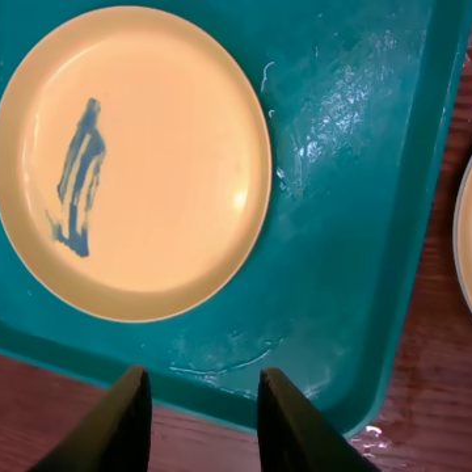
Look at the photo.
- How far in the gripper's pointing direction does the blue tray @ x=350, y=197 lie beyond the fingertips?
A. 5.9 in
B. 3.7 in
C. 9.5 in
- A. 5.9 in
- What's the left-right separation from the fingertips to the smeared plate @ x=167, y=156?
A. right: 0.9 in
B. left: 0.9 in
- B. left: 0.9 in
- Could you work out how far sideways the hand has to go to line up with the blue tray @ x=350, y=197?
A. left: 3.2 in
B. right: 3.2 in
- B. right: 3.2 in
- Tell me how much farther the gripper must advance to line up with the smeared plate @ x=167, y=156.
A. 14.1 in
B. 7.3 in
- B. 7.3 in
